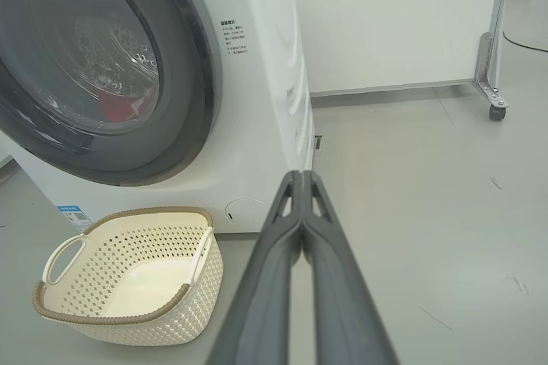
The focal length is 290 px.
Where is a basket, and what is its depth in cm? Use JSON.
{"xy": [134, 292], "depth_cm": 63.3}
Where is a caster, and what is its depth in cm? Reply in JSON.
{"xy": [495, 112], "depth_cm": 91.5}
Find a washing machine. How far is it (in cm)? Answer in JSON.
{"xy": [118, 47], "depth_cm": 49.5}
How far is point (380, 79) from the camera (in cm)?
104.7
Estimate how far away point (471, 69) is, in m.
0.996
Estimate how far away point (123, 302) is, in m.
0.609
